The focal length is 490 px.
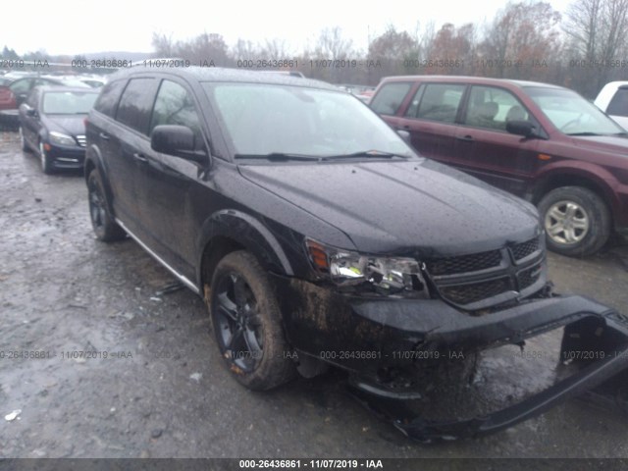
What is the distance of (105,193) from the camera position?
16.1 feet

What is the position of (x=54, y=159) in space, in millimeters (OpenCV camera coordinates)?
(-4528, -1327, 8531)

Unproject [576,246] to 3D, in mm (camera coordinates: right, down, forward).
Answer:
(2957, 127, 5508)

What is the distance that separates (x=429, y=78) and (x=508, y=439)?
5.59m

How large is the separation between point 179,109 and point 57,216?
376 centimetres

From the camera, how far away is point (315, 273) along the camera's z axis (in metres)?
2.36

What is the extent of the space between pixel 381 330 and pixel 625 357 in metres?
1.42

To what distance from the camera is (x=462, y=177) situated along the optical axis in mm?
3455

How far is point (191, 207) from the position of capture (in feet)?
10.7

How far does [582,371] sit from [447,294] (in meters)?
0.90

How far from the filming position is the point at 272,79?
392cm

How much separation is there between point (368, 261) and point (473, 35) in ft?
106

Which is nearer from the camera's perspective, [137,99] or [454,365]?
[454,365]

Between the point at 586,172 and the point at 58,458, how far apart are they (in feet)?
17.9

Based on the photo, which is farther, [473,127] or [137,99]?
[473,127]

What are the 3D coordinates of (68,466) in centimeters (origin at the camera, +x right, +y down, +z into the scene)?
(-119, 112, 238)

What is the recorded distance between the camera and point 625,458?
2592 mm

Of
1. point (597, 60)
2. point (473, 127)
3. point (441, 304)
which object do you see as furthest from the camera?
point (597, 60)

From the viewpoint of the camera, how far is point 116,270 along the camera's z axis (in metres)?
4.71

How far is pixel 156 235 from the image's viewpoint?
3.93 m

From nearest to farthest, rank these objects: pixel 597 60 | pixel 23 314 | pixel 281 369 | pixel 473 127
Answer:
pixel 281 369 < pixel 23 314 < pixel 473 127 < pixel 597 60

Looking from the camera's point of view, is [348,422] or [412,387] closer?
[412,387]

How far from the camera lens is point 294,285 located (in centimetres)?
245
